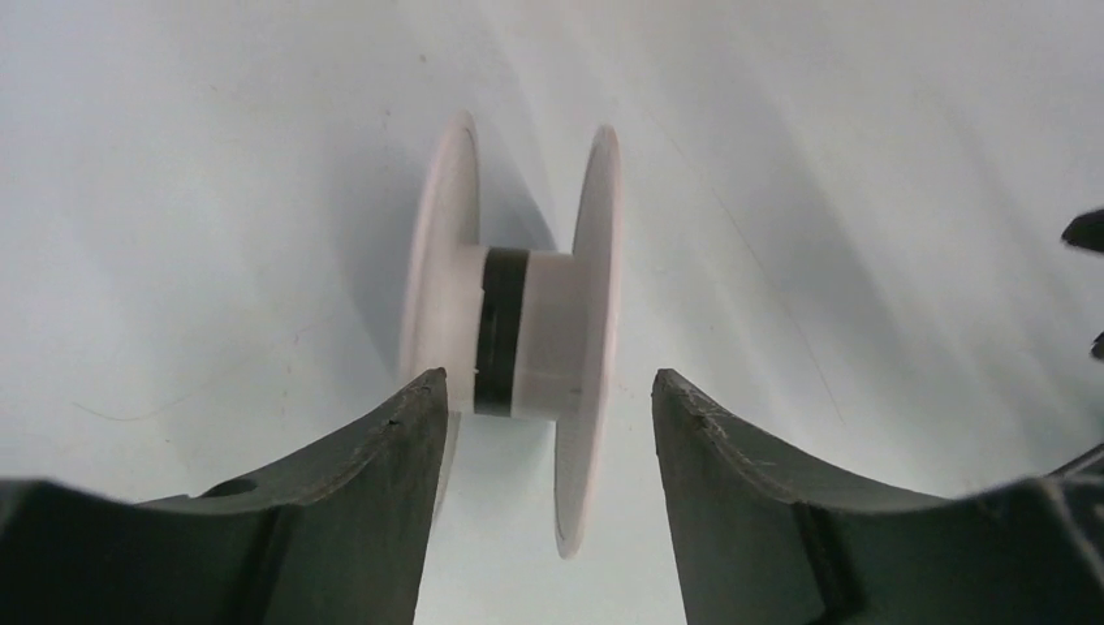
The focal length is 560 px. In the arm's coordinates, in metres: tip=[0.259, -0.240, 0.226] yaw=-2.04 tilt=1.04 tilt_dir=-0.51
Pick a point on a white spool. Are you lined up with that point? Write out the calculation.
White spool: at (512, 309)
Going straight down, the gripper lands at: (540, 392)
Error right in the picture ≈ -0.011 m
Error up in the picture ≈ 0.033 m
Picture right, in the arm's axes = (cos(yaw), sin(yaw)) = (cos(-2.04), sin(-2.04)) = (-0.452, -0.892)
Picture up, in the arm's axes = (-sin(yaw), cos(yaw)) = (0.892, -0.452)
Move = error right × picture right + error up × picture up = -0.011 × (-0.452, -0.892) + 0.033 × (0.892, -0.452) = (0.034, -0.005) m
Target = tip + move = (0.259, -0.240) + (0.034, -0.005) = (0.293, -0.245) m
Distance to move = √(0.034² + (-0.005)²) = 0.034 m
Lined up (within 0.02 m)? 0.034 ≥ 0.02, so no
